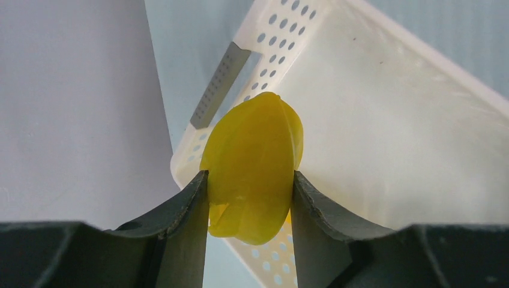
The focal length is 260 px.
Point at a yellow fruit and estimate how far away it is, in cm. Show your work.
Position in the image: (251, 157)
Edge pixels: (233, 236), (267, 92)
Size in pixels = √((267 − 233)² + (236 − 92)²) = 148 px
Physical size ≈ 7.8 cm
Distance = focal length × physical size ÷ size in pixels = 260 × 7.8 ÷ 148 = 13.7 cm
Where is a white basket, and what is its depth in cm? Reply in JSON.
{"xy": [405, 122], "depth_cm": 20.9}
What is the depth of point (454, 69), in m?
0.173
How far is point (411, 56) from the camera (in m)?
0.197
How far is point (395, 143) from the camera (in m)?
0.216
